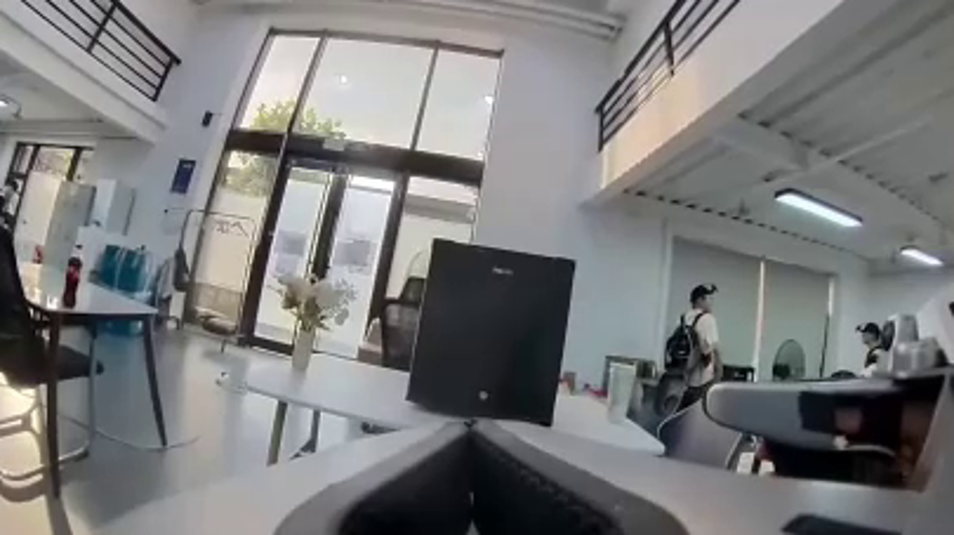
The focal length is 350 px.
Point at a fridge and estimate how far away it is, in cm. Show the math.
Pixel: (491, 333)
Endpoints: (420, 324), (563, 345)
Size in pixels = √((563 - 420)² + (345 - 324)²) = 145 px
Actual size ≈ 40.0 cm
Depth = focal length · actual size / size in pixels = 350 · 40.0 / 145 = 96.6 cm
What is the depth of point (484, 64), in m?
4.636
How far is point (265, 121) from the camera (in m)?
4.322
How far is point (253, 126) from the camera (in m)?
4.305
